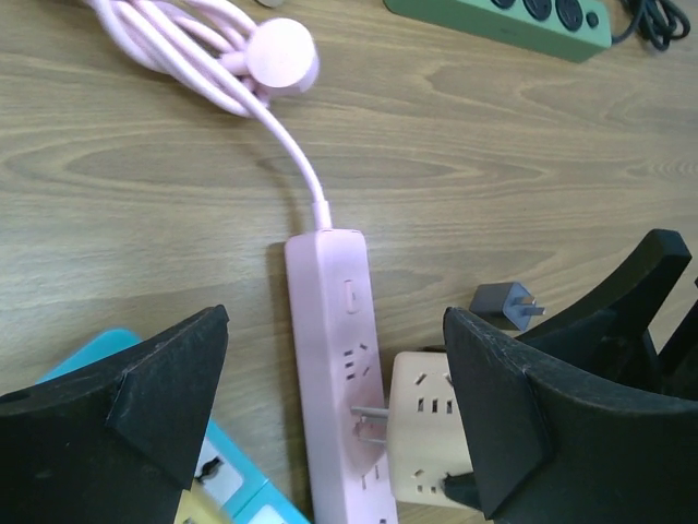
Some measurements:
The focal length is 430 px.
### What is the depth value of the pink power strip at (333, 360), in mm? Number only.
223

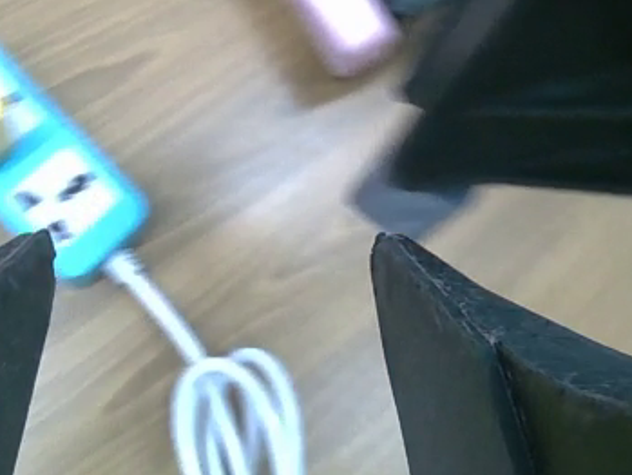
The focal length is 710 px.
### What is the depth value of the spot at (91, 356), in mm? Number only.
315

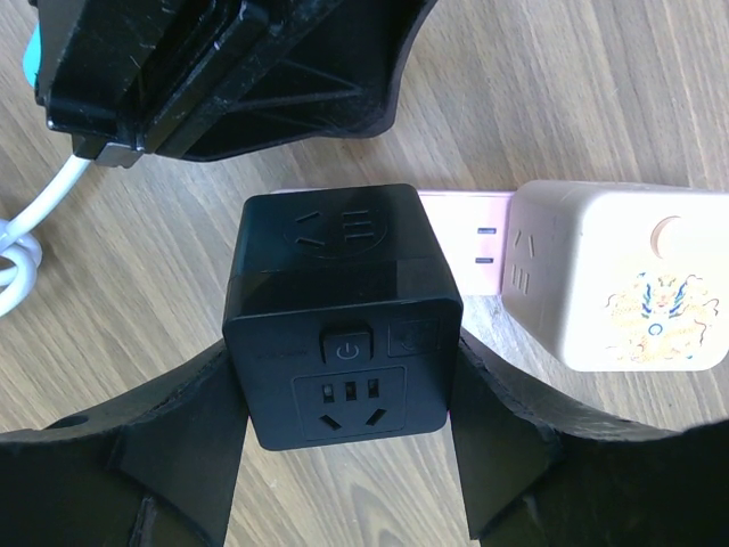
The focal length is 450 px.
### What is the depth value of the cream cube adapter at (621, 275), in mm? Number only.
130

